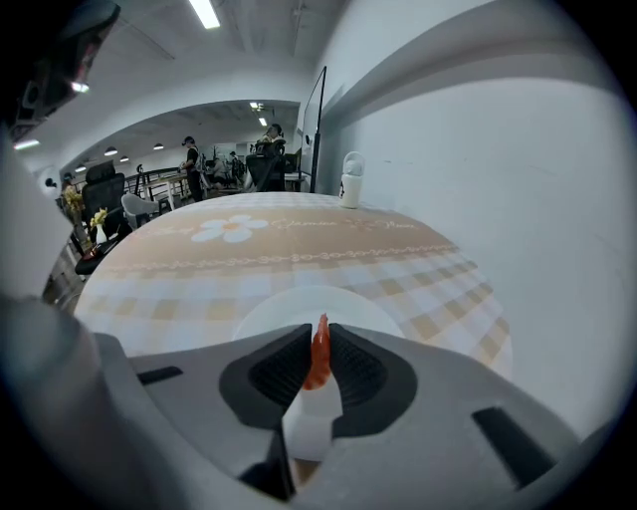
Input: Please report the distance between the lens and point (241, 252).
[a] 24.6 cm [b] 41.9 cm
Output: [a] 24.6 cm
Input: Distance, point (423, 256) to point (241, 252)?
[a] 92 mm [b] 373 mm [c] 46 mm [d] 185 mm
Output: [b] 373 mm
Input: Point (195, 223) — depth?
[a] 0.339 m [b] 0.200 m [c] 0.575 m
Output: [a] 0.339 m
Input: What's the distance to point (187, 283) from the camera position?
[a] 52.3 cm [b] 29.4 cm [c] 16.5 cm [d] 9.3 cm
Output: [c] 16.5 cm
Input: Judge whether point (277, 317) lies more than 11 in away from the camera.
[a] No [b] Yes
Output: [a] No
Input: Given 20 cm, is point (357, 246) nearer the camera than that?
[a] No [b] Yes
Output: [a] No
